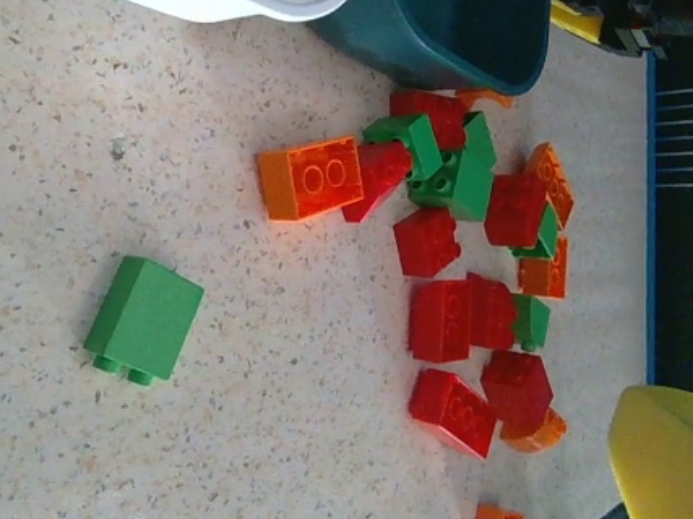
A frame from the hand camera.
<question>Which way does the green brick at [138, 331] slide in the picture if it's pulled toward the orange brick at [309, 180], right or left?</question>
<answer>right</answer>
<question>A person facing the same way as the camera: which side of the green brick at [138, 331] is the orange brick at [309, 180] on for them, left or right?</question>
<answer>right</answer>
